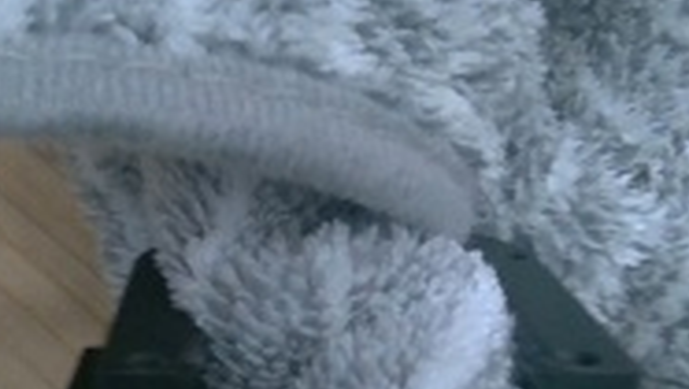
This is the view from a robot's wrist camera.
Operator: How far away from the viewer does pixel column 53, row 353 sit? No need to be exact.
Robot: 11 centimetres
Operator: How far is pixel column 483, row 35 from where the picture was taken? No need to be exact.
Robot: 8 centimetres
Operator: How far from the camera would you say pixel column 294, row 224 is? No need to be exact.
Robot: 8 centimetres
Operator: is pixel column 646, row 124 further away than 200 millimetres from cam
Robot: no
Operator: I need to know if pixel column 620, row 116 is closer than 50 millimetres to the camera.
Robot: no
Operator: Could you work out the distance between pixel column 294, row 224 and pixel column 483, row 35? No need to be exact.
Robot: 3 centimetres
